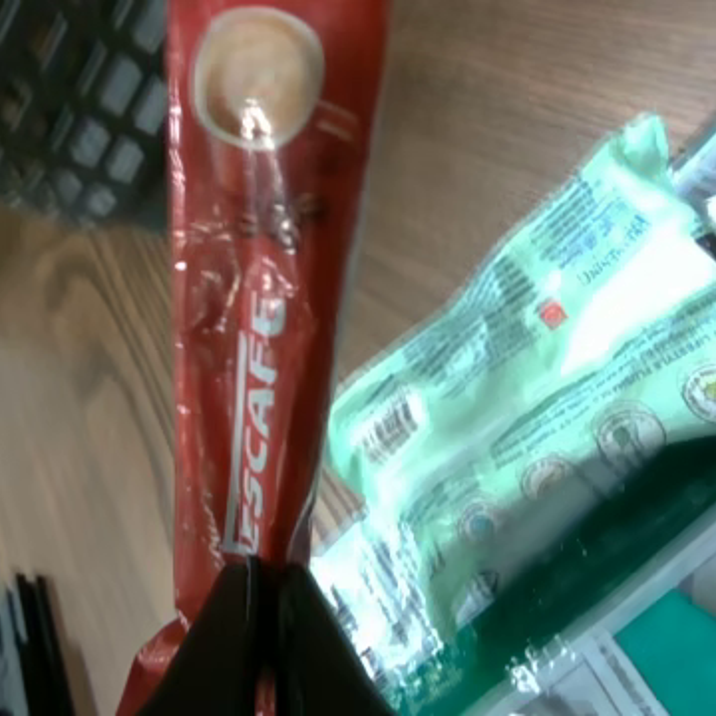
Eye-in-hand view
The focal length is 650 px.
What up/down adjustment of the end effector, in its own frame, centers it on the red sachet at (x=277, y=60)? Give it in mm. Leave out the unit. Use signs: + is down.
-71
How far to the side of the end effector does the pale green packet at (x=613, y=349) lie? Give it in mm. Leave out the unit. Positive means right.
77
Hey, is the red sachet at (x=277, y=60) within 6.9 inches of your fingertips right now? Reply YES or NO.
YES
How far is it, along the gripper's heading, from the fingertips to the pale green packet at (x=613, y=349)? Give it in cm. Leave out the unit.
6.0
